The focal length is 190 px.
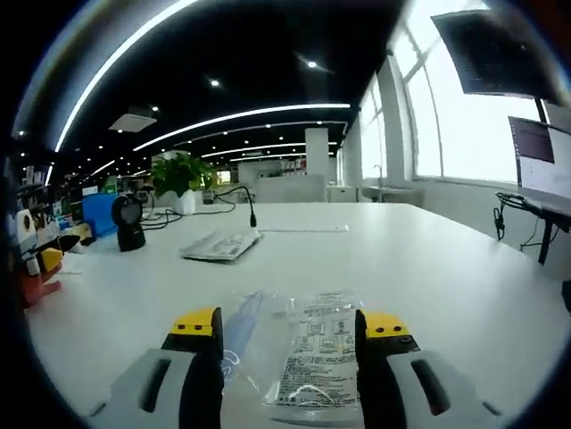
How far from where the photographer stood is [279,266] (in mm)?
285

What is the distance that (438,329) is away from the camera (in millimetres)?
122

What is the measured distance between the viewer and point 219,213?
792mm

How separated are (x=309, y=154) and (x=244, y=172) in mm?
1878

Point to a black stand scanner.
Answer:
[129,223]

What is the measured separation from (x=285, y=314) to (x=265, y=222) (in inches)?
16.80

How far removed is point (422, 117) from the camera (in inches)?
52.42

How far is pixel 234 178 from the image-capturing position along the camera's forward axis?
4710 millimetres

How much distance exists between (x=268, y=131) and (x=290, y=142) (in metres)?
0.682

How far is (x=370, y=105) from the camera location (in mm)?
2850

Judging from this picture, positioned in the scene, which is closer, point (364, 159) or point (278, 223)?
point (278, 223)

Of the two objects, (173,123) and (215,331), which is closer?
(215,331)

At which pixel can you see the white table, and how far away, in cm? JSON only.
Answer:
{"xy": [428, 268], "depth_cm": 24.0}

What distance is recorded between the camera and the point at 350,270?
0.266 metres

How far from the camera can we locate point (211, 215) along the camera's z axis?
0.742 m

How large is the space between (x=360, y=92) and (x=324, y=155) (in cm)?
219.7

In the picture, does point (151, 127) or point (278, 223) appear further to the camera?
point (151, 127)

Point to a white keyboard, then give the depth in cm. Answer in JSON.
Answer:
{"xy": [221, 243], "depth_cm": 34.7}

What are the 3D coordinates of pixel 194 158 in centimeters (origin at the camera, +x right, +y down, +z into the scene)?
(-49.4, -29.9, 78.2)

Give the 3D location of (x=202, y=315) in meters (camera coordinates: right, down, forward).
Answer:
(-0.051, 0.051, 0.084)
